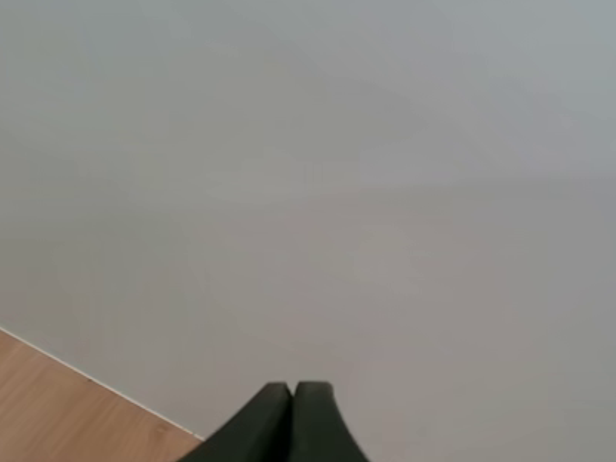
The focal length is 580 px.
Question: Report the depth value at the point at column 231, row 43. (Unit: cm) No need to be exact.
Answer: Approx. 27 centimetres.

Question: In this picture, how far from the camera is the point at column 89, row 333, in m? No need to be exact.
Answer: Approx. 0.44 metres.

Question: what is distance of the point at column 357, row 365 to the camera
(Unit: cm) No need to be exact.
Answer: Approx. 35 centimetres.

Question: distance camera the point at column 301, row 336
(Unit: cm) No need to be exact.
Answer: Approx. 36 centimetres.

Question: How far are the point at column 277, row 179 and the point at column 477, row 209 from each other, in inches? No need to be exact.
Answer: Approx. 4 inches.

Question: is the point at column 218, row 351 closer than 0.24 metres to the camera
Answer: No.

